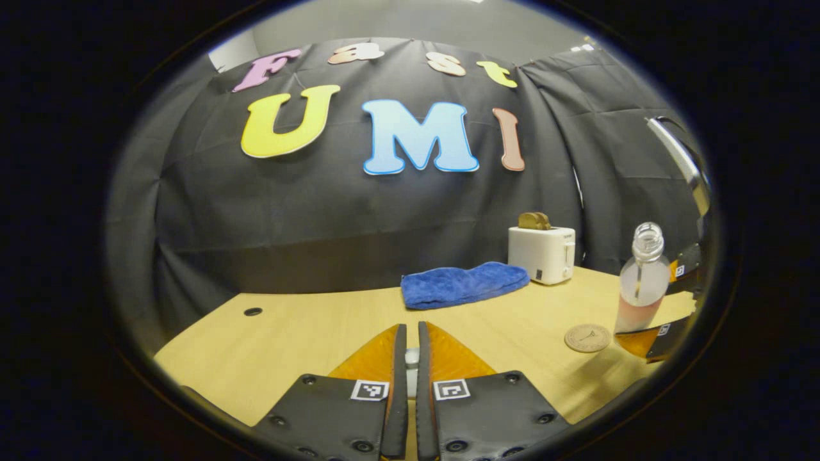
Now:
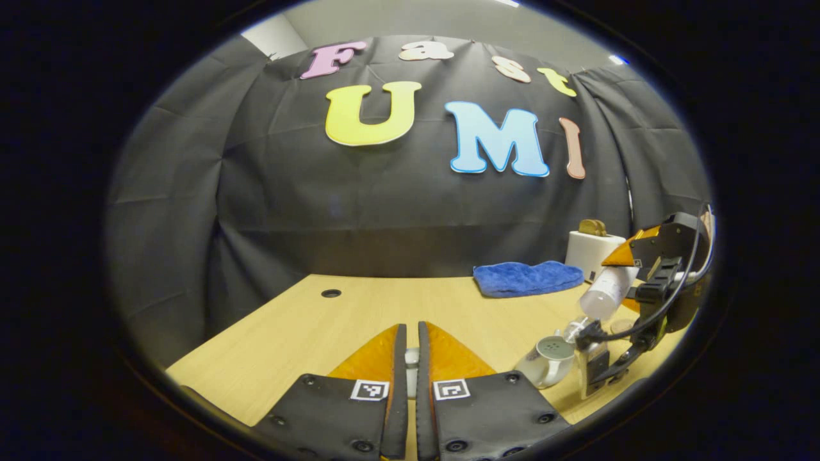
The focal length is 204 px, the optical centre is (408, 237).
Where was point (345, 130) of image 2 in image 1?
[258, 141]
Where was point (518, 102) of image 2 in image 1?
[446, 96]
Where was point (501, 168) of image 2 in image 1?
[421, 165]
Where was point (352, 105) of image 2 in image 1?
[269, 115]
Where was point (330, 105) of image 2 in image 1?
[249, 117]
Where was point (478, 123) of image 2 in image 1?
[397, 120]
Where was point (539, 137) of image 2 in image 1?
[467, 130]
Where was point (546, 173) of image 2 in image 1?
[475, 167]
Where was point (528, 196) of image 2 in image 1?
[457, 193]
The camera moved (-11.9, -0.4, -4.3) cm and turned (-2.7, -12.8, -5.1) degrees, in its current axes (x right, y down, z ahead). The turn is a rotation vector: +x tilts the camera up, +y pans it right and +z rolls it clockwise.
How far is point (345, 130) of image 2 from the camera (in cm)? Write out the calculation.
Match in image 1: (258, 141)
Lens distortion: too large to triangulate
Depth ≈ 56.2 cm
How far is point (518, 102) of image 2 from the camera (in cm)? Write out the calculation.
Match in image 1: (446, 96)
Lens distortion: too large to triangulate
Depth ≈ 56.9 cm
